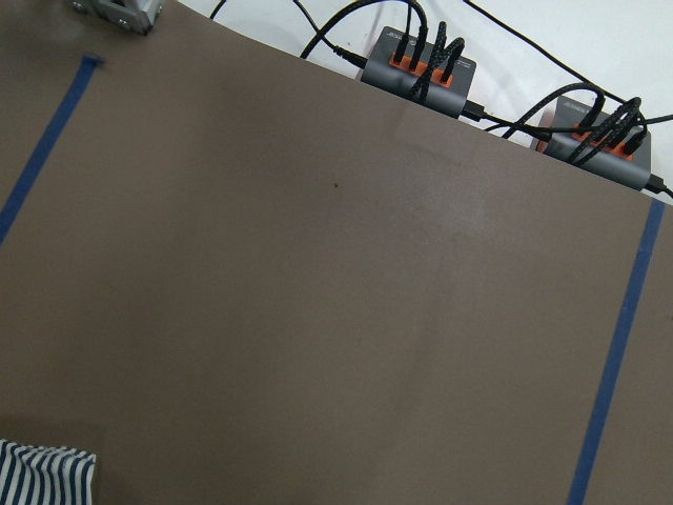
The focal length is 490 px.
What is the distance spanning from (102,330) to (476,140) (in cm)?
27.8

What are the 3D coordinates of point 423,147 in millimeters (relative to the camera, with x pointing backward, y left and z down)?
(-339, -60, -72)

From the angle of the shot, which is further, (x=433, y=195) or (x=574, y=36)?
(x=574, y=36)

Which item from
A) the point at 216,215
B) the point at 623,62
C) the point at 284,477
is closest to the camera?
the point at 284,477

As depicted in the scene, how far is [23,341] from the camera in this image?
295mm

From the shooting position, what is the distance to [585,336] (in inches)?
12.76

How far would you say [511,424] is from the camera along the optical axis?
0.310 metres

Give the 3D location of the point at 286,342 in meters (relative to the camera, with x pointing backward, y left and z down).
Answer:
(-0.308, 0.033, 0.058)

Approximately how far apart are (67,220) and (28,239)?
0.026 m

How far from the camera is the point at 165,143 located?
1.062 ft

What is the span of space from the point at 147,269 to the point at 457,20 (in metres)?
0.373

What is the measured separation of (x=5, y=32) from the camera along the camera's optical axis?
327mm

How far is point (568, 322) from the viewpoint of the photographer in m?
0.325

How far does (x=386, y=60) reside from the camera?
42.6 centimetres

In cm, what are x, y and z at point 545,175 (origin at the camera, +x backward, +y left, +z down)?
(-34.2, -14.6, -5.3)

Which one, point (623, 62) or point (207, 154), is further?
point (623, 62)

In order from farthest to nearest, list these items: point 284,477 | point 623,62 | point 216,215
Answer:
point 623,62
point 216,215
point 284,477

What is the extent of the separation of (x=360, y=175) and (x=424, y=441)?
0.582ft

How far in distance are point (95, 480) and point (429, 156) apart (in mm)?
293

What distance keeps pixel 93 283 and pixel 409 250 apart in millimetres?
204

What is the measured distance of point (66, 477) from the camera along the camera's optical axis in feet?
0.911

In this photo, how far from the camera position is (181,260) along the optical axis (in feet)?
1.024

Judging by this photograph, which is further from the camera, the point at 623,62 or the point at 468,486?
the point at 623,62
